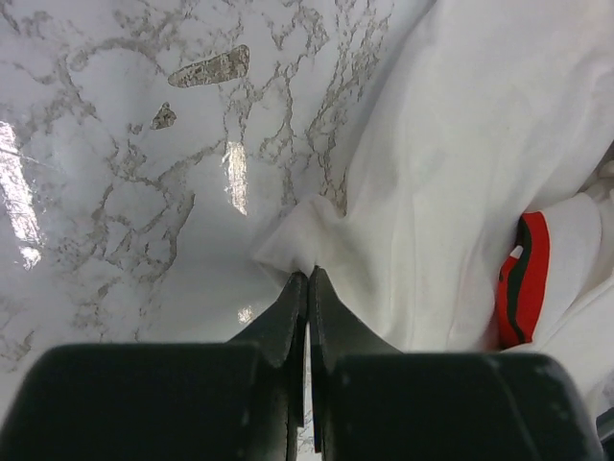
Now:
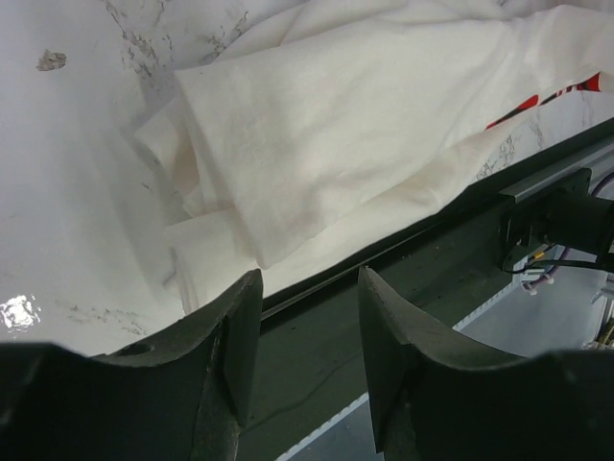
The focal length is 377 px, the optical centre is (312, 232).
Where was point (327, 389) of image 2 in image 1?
out of view
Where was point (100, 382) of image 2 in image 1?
on the gripper
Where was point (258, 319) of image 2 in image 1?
on the gripper
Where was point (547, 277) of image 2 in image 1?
out of view
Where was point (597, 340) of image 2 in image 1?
out of view
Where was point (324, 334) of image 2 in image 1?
out of view
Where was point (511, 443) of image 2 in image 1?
on the gripper
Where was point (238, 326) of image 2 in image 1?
on the gripper
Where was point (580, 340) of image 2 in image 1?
out of view
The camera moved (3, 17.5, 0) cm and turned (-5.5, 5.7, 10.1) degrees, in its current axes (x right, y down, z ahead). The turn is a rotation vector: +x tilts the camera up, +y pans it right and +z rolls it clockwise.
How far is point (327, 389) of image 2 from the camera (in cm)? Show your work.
Same point in image 1: out of view, so can't triangulate
Depth by eye ~ 30.3 cm
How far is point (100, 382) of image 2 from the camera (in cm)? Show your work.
Same point in image 1: it moves with the camera, so can't triangulate
Depth by eye ~ 4.2 cm
